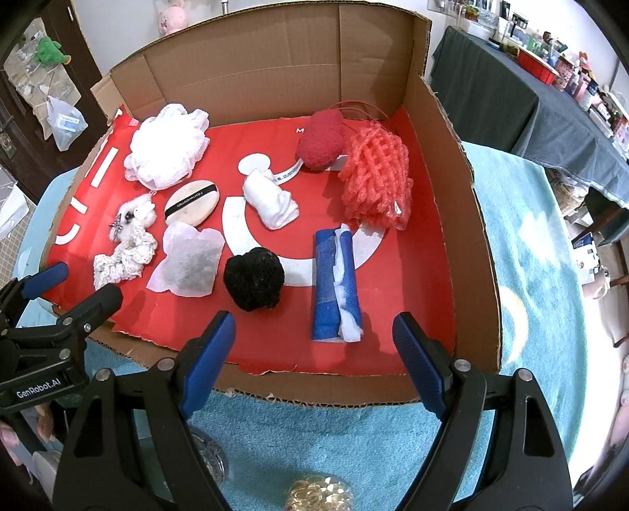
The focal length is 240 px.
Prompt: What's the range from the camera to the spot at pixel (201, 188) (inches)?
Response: 7.6 inches

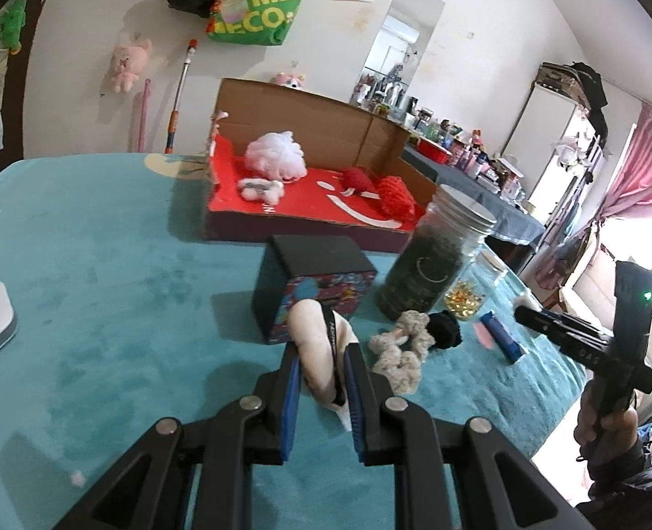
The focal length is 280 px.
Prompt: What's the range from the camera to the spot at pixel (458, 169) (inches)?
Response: 54.1 inches

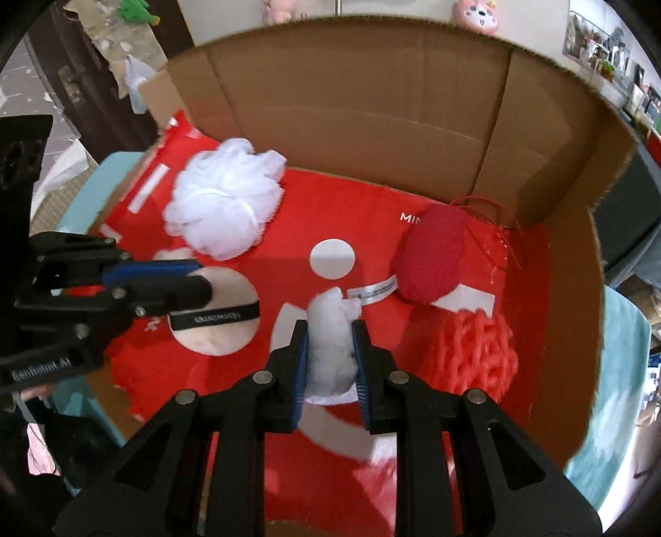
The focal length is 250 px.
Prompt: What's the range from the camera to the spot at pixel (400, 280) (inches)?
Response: 6.0 inches

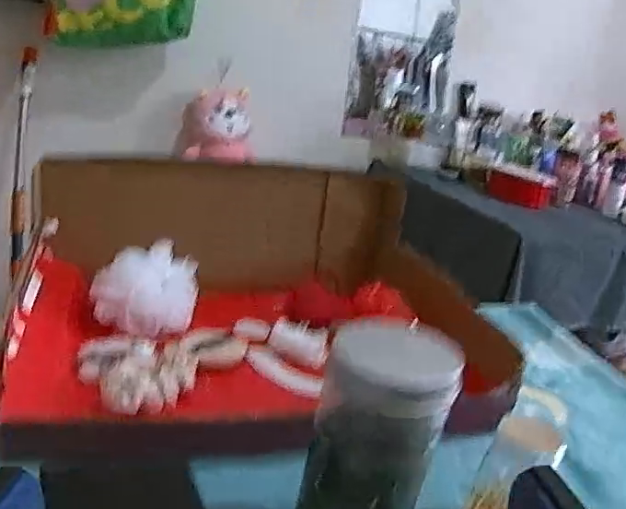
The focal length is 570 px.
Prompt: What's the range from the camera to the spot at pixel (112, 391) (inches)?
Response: 13.1 inches

